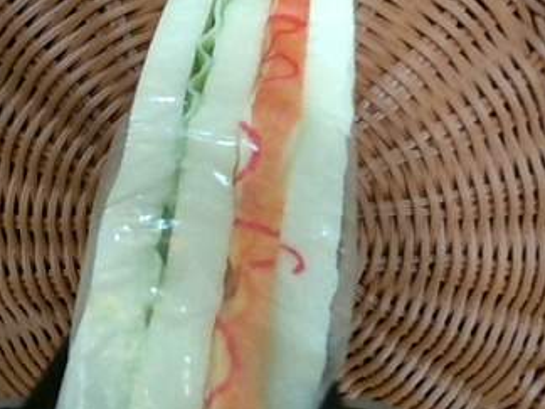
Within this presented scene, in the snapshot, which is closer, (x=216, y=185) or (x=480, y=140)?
(x=216, y=185)

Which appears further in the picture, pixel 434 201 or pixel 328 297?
pixel 434 201

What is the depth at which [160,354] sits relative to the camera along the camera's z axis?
12.0 cm

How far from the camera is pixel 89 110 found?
0.203m

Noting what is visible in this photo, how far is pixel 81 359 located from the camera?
4.77 inches

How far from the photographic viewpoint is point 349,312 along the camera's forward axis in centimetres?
13.5

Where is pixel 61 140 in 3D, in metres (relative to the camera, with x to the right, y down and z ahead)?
(-0.068, -0.021, 0.206)

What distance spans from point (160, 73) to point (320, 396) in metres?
0.078

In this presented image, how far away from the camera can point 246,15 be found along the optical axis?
0.509 ft

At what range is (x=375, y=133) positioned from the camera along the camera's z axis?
8.04 inches

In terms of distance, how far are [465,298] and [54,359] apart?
133mm

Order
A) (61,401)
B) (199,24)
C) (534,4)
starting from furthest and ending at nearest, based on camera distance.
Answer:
(534,4), (199,24), (61,401)

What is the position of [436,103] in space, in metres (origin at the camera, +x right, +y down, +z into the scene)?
(0.050, -0.031, 0.200)

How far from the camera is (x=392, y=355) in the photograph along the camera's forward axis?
0.227 m

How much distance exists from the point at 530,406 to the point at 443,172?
0.085 m

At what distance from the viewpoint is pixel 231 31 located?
15.2 centimetres

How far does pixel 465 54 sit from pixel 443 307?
0.269ft

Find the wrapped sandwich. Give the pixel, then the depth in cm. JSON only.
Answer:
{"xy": [224, 300], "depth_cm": 12.5}
